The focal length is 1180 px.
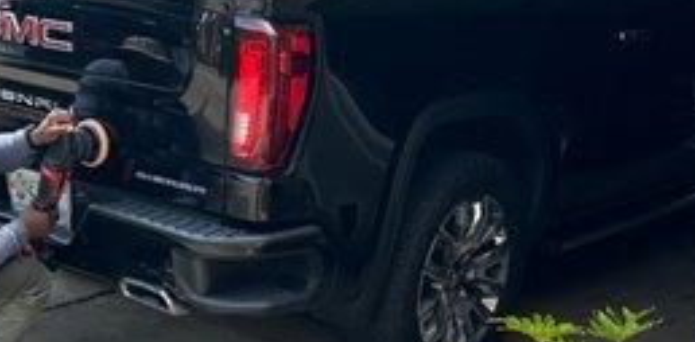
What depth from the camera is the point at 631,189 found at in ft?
17.7

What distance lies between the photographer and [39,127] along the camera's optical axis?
3.70 metres

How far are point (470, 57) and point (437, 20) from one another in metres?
0.24

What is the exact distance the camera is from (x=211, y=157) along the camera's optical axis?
355 cm

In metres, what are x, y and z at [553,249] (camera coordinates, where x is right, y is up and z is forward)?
(0.84, -0.32, 4.98)

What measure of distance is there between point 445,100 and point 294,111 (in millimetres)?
726

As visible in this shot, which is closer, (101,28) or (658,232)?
(101,28)

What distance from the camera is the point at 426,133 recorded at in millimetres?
3925

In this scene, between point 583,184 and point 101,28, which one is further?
point 583,184

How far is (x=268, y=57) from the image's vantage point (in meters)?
3.37

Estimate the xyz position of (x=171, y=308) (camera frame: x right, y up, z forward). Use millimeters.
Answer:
(-542, -421, 3617)

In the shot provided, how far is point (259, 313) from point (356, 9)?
0.97 m

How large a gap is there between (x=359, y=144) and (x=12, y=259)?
3.79 feet

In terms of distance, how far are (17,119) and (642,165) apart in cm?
281

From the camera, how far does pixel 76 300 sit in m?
5.06

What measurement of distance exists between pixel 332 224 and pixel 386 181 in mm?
270

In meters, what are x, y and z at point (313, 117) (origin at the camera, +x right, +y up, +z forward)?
(-0.10, 0.16, 3.53)

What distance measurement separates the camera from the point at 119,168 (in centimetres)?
380

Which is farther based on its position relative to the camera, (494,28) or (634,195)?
(634,195)

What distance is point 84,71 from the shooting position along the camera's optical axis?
3.77 meters

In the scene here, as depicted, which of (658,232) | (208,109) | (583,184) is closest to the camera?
(208,109)

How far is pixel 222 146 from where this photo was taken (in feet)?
11.5

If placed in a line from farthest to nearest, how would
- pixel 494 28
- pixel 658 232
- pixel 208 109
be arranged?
pixel 658 232, pixel 494 28, pixel 208 109
